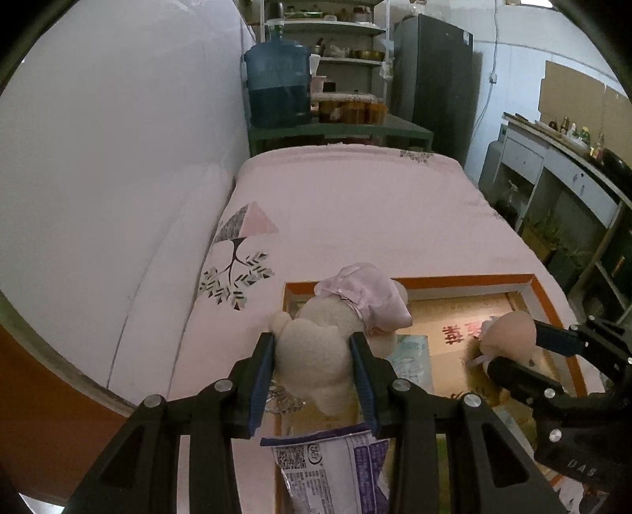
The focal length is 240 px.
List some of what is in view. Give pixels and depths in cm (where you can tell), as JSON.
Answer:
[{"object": "dark fridge", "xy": [434, 79]}, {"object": "cream plush bear", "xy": [316, 356], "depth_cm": 10.6}, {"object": "bed", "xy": [355, 205], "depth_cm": 35.9}, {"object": "open box", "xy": [529, 281]}, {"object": "packet", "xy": [335, 466], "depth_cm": 9.6}, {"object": "blue water jug", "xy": [276, 83]}]

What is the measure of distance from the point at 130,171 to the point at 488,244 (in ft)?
1.475

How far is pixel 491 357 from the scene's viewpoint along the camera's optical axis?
11.9 cm

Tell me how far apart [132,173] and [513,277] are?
1.307 ft

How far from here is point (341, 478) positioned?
0.305ft

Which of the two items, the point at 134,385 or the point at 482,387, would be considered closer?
the point at 134,385

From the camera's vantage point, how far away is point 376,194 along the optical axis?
0.383m

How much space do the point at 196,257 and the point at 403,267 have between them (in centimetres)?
25.8

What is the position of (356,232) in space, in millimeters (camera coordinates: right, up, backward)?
(56, 57, -311)

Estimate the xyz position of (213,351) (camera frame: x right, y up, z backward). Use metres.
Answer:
(-0.090, -0.067, -0.197)

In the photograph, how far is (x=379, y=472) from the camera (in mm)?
99

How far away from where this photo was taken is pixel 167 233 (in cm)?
21.8

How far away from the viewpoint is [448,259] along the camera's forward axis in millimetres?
275

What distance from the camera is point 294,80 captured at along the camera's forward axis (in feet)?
2.399

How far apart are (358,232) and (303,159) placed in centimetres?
27.4

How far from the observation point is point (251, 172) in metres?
0.478

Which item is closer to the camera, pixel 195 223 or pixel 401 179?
pixel 195 223

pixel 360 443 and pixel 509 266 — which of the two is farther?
pixel 509 266
